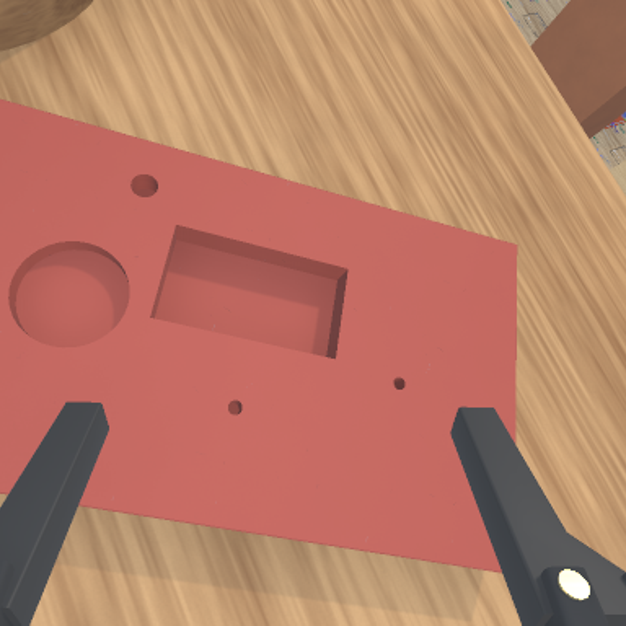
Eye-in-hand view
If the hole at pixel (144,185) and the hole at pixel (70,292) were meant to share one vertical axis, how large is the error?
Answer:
47 millimetres
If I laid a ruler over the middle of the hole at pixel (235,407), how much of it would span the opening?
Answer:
5 millimetres
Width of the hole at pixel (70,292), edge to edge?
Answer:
37 millimetres
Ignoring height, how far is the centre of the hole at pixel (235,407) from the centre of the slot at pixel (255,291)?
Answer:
42 millimetres
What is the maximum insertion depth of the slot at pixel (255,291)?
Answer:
13 millimetres
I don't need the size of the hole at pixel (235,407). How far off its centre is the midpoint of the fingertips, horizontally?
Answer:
9 millimetres
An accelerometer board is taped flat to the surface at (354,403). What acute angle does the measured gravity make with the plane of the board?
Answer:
90°
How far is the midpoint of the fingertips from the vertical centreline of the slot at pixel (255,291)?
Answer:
48 millimetres
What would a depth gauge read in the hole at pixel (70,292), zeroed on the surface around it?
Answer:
7 millimetres
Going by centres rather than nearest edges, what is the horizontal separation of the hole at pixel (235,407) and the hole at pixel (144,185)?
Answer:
87 millimetres
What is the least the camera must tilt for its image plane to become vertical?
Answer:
67°
